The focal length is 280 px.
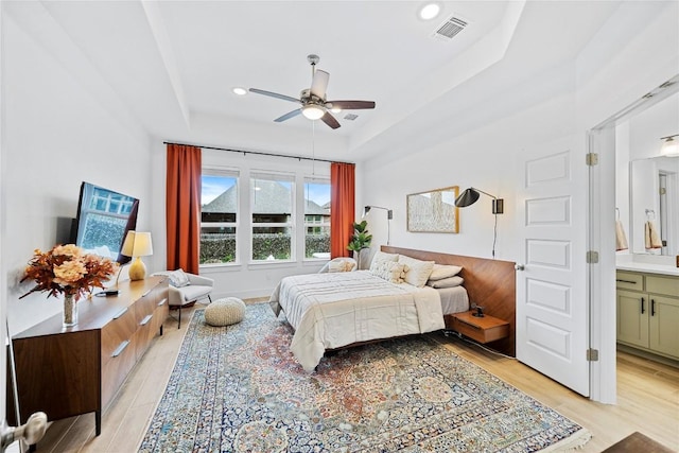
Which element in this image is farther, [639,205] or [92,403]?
[639,205]

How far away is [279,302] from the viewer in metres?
3.79

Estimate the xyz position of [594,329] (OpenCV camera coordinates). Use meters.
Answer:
(1.97, 0.79, 2.18)

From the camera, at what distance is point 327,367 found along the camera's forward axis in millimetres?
2670

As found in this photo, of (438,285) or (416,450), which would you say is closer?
(416,450)

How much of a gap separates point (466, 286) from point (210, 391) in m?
2.92

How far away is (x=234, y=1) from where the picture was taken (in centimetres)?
215

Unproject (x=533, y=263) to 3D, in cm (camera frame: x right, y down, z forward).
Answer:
(180, 35, 264)

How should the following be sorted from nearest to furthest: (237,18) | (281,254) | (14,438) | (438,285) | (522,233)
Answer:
(14,438)
(237,18)
(522,233)
(438,285)
(281,254)

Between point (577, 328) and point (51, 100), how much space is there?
4352mm

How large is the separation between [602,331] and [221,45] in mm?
4022

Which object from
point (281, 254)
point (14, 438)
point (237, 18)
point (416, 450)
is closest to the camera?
point (14, 438)

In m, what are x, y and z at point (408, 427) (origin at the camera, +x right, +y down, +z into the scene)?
(0.46, 1.34, 1.89)

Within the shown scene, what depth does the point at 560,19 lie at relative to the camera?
1829mm

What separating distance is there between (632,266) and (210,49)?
4689mm

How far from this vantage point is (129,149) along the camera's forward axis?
3541mm

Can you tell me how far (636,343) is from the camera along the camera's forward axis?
278cm

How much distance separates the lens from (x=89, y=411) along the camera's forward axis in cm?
176

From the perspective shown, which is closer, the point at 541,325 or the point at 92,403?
the point at 92,403

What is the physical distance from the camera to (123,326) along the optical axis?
2.14 metres

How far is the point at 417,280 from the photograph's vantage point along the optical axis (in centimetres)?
339

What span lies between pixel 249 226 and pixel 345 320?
308 centimetres

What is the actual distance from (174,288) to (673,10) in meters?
4.85
